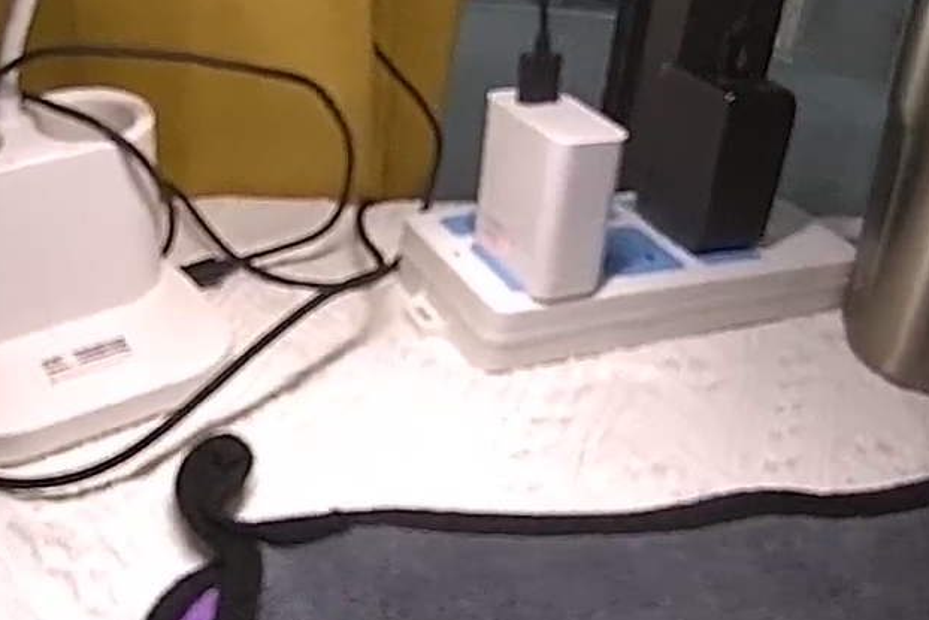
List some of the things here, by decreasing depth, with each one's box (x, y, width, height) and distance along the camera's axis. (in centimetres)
1. white power strip: [403, 196, 451, 176]; 30.9 cm
2. black power adapter: [630, 66, 168, 188]; 30.8 cm
3. white charger: [476, 90, 151, 213]; 26.8 cm

